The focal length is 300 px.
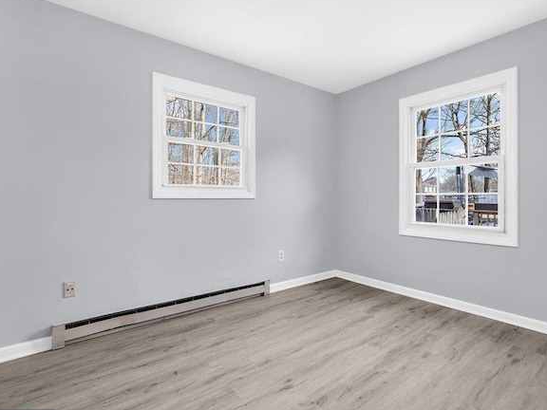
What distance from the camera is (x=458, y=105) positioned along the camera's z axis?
3078 millimetres

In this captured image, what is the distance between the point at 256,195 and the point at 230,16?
1753 millimetres

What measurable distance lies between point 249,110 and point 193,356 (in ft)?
8.19

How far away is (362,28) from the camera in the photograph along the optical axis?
8.54ft

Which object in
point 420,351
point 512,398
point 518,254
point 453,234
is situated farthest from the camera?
point 453,234

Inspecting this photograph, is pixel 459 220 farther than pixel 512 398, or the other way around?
pixel 459 220

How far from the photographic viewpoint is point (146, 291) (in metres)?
2.74

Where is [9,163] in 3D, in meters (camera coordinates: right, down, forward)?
(-1.86, -0.29, 2.18)

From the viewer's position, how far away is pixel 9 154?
219 cm

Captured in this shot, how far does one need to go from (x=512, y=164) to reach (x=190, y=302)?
322 centimetres

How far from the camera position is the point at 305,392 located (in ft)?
5.64

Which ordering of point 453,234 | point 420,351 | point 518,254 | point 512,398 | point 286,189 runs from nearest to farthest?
1. point 512,398
2. point 420,351
3. point 518,254
4. point 453,234
5. point 286,189

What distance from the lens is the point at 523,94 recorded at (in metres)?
2.50

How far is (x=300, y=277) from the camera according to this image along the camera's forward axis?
387 cm

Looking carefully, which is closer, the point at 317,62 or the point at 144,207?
the point at 144,207

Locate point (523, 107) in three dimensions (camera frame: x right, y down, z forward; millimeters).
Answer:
(2164, -841, 2504)

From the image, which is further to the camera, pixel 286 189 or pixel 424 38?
pixel 286 189

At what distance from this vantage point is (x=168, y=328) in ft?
8.58

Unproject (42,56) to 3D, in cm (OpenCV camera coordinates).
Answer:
(-172, -111, 230)

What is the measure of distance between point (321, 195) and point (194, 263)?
6.42ft

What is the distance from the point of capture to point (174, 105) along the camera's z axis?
10.0ft

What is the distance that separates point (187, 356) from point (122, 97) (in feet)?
7.11

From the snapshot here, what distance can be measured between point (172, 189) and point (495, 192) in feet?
10.1
